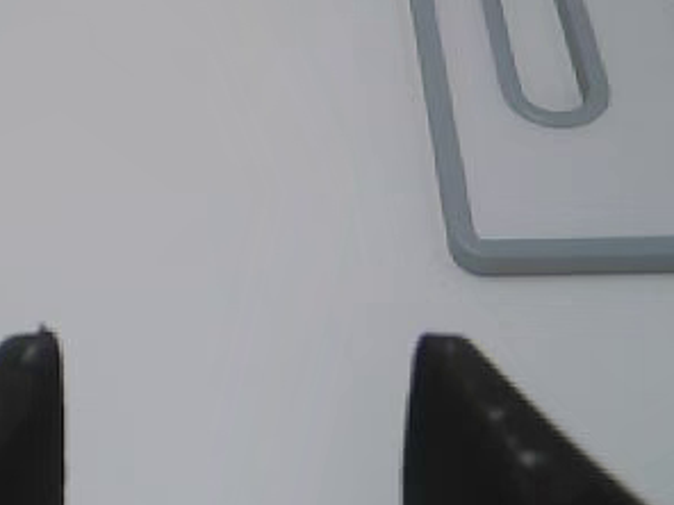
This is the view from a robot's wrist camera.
Estimate the camera's range to pixel [338, 192]. Report lengths in inches.
Answer:
16.0 inches.
Estimate the camera's range to pixel [176, 280]. Report lengths in inches.
Answer:
15.1 inches.
Estimate the camera's range to pixel [636, 276]. Report lengths in inches.
Answer:
15.5 inches.
Estimate the camera's range to pixel [465, 305]. Report lengths in inches.
Answer:
15.1 inches.
Estimate the camera's range to pixel [258, 253]. Report lengths in inches.
Answer:
15.4 inches.
Estimate the camera's range to pixel [76, 108]. Report lengths in inches.
Answer:
16.7 inches.
What's the straight distance from pixel [636, 276] over to pixel [338, 192]? Report lengths in inches.
Answer:
4.1 inches.
distance from camera to pixel [62, 196]? Report lengths in inches.
Answer:
15.8 inches.
